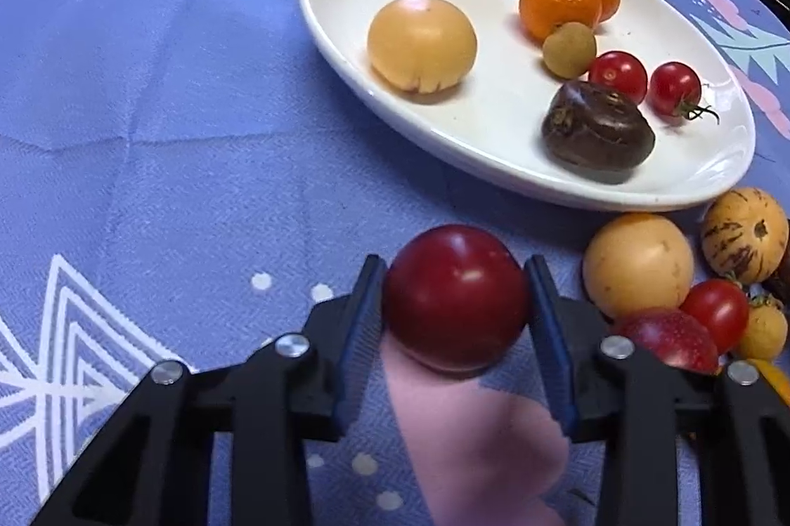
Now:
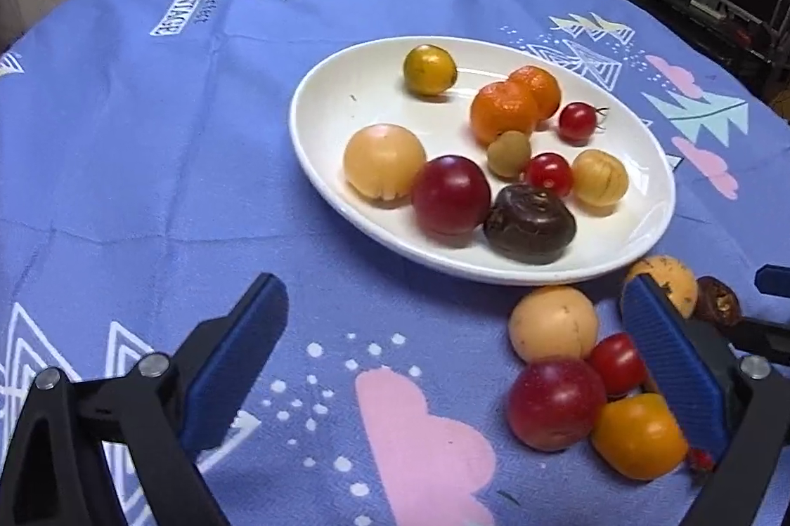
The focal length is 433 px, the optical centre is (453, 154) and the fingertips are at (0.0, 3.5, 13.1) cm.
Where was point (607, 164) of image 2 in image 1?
[684, 72]
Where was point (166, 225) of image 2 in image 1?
[130, 124]
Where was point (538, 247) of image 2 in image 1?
[616, 160]
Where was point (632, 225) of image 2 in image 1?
[713, 149]
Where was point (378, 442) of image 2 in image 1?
[412, 430]
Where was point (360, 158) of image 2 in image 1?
[392, 35]
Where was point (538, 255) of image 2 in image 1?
[611, 171]
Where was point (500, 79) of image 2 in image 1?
out of view
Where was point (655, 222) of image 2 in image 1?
[739, 149]
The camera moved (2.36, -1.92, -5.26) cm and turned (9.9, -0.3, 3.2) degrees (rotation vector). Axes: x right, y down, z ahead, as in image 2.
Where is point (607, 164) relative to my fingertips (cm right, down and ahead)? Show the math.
Same point in image 1: (684, 72)
Lens distortion: too large to triangulate
Estimated depth ≈ 25.5 cm
Right of the camera ≈ 9.5 cm
Down from the camera ≈ 0.6 cm
Offset = (right, down, depth) - fingertips = (9.5, 0.6, 25.5) - (0.0, 3.5, 13.1) = (9.5, -2.9, 12.4) cm
Is that point where the fingertips would close? no
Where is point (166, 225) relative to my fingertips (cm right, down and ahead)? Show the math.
Same point in image 1: (130, 124)
Lens distortion: large, but it mostly cancels out here
Without the rotation = (130, 124) rotated by (-9.9, 0.3, -3.2) degrees = (132, 217)
Shift in x = 132 - 166 = -34 px
Pixels from centre = 132 - 453 = -321 px
Depth = (focal length * move right - pixels from centre * move ahead) / shift = (433 * 2.36 - (-321) * (-5.26)) / (-34) = (1021.88 - 1688.46) / (-34) = -666.58 / (-34) = 19.6 cm
Right of the camera ≈ -15.7 cm
Down from the camera ≈ 3.9 cm
Offset = (right, down, depth) - fingertips = (-15.7, 3.9, 19.6) - (0.0, 3.5, 13.1) = (-15.7, 0.4, 6.5) cm
Is that point where the fingertips would close? no
